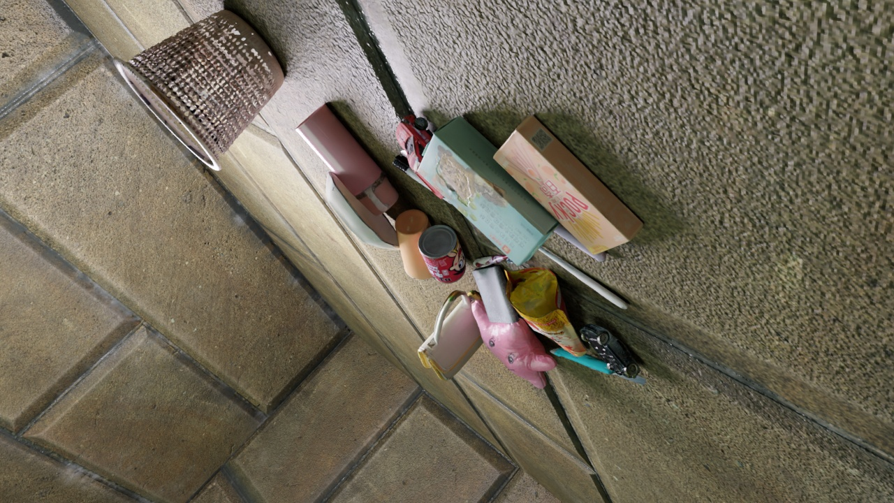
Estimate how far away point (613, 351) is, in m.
0.886
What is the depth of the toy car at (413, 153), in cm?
81.8
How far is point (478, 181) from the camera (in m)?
0.715
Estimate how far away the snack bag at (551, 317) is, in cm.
96.7
